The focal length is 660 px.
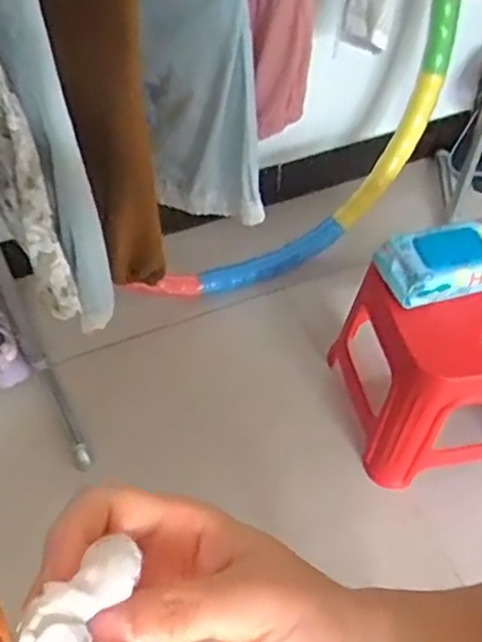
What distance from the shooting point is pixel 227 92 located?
30.44 inches

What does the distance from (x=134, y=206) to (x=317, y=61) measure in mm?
507

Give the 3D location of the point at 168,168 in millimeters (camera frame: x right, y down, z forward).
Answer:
(-100, -205, 919)

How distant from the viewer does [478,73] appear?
54.63 inches

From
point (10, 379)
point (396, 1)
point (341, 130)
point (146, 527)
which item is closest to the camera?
point (146, 527)

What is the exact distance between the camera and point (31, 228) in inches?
28.28

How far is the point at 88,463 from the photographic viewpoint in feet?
3.54

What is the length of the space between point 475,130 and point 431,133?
9.3cm

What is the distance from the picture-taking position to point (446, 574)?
1.16 m

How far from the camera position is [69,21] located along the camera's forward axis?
67.0 cm

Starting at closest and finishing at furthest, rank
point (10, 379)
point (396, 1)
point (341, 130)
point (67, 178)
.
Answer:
point (67, 178), point (396, 1), point (10, 379), point (341, 130)

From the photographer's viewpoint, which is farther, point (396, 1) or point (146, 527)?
point (396, 1)

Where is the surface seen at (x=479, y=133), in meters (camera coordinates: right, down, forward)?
(0.505, -0.393, 1.461)

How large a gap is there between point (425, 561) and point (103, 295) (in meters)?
0.77

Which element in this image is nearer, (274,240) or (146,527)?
(146,527)

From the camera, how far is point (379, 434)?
3.265ft

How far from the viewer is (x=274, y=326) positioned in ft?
4.20

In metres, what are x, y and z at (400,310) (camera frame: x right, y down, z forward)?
(0.224, -0.013, 0.941)

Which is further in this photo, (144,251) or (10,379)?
(10,379)

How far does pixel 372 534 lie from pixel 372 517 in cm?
3.1

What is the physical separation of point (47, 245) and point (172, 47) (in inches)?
9.96

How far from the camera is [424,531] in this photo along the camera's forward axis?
3.829 feet

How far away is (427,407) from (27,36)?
67.5cm
